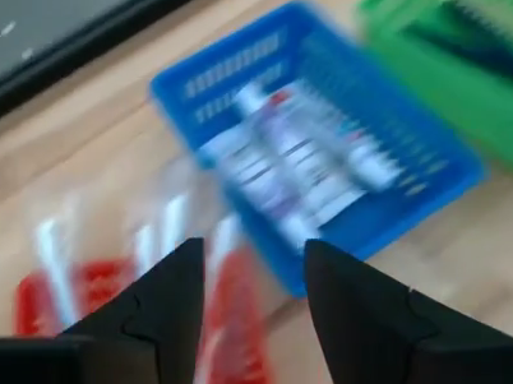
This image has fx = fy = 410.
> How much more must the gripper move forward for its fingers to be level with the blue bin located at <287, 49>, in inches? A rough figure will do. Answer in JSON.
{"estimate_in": 8}
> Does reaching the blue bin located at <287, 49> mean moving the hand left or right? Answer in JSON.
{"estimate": "right"}
